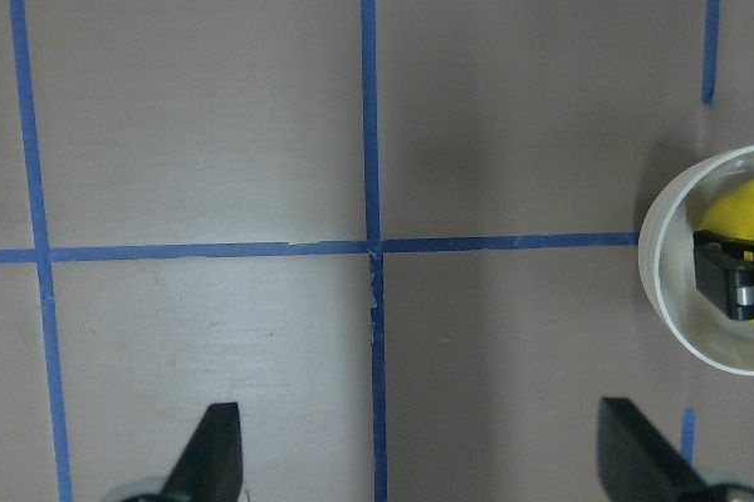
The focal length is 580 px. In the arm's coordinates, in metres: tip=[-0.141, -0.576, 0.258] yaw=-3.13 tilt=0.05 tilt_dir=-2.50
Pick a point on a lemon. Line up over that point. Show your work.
Lemon: at (737, 213)
Spot straight below the gripper: (375, 252)
Offset right in the picture ≈ 0.233 m
Offset up in the picture ≈ 0.028 m
Picture right, in the arm's axes = (cos(yaw), sin(yaw)) = (cos(-3.13), sin(-3.13)) = (-1.000, -0.012)
Picture up, in the arm's axes = (-sin(yaw), cos(yaw)) = (0.012, -1.000)
Move = offset right × picture right + offset up × picture up = 0.233 × (-1.000, -0.012) + 0.028 × (0.012, -1.000) = (-0.233, -0.031) m
Goal = tip + move = (-0.141, -0.576) + (-0.233, -0.031) = (-0.374, -0.607) m
Length of the move = √((-0.233)² + (-0.031)²) = 0.235 m
Lined up before moving (within 0.02 m)? 0.235 ≥ 0.02, so no
